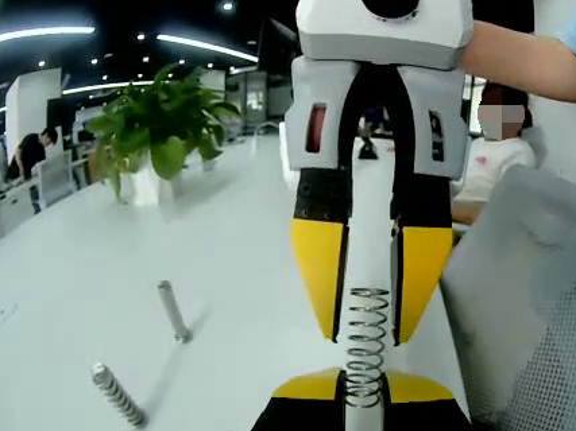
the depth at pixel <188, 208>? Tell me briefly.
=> Somewhere near 57.6 cm.
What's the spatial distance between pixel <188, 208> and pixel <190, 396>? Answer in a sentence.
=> My estimate is 44.8 cm.
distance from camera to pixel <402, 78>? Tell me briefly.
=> Close to 11.7 cm.
